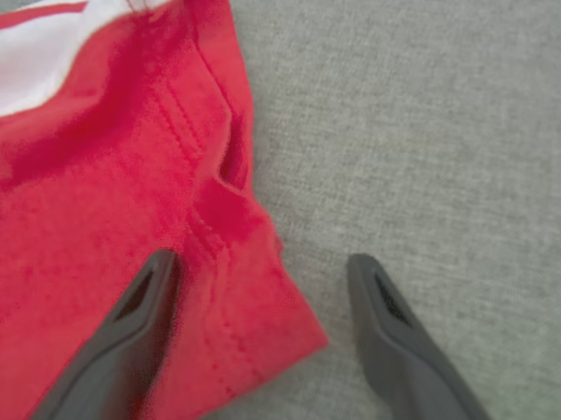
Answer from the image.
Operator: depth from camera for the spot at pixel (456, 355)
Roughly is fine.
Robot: Approximately 3 inches.
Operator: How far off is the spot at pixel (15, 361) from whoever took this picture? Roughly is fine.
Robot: Approximately 3 inches.
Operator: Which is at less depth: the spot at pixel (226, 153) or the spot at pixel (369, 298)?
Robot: The spot at pixel (369, 298).
